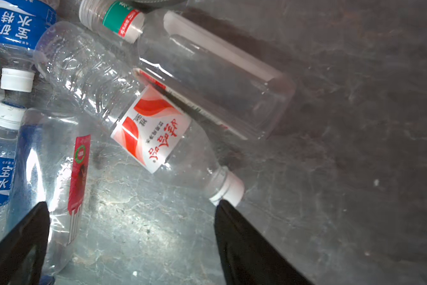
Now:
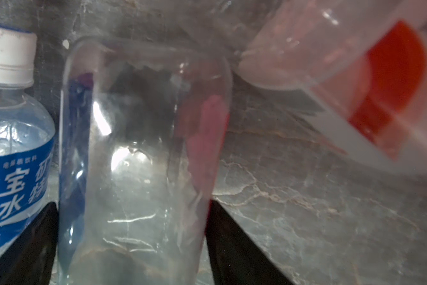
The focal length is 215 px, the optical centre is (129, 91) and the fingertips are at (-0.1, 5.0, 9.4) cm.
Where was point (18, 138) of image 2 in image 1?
[10, 152]
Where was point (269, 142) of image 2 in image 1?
[142, 170]
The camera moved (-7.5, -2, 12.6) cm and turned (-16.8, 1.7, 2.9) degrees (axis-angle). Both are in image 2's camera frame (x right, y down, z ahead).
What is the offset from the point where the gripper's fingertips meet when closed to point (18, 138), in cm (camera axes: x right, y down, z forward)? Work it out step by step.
Match in image 1: (10, 152)
Lens distortion: small, but non-square pixels can throw off triangulation
Estimated depth ≈ 9.1 cm
Right of the camera ≈ -4.7 cm
Down from the camera ≈ 1.8 cm
Offset = (right, down, depth) - fingertips = (-4.7, 1.8, 9.1) - (-0.1, 5.0, 9.4) = (-4.6, -3.2, -0.3) cm
Between the fingers? no
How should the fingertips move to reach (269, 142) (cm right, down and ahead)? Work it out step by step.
Match in image 1: (142, 170)
Lens distortion: small
Without the rotation = (142, 170) rotated by (16.8, -1.7, -2.9) degrees = (137, 103)
Disparity in x = 137 - 269 = -132 px
Pixels from centre = 137 - 129 = 8 px
Depth = (focal length · move right - pixels from centre · move ahead) / disparity = (215 · (-7.5) - 8 · 12.6) / (-132) = (-1612.5 - 100.8) / (-132) = -1713.3 / (-132) = 13.0 cm
Right of the camera ≈ 8.5 cm
Down from the camera ≈ 2.9 cm
Offset = (right, down, depth) - fingertips = (8.5, 2.9, 13.0) - (-0.1, 5.0, 9.4) = (8.6, -2.1, 3.6) cm
Between the fingers? no
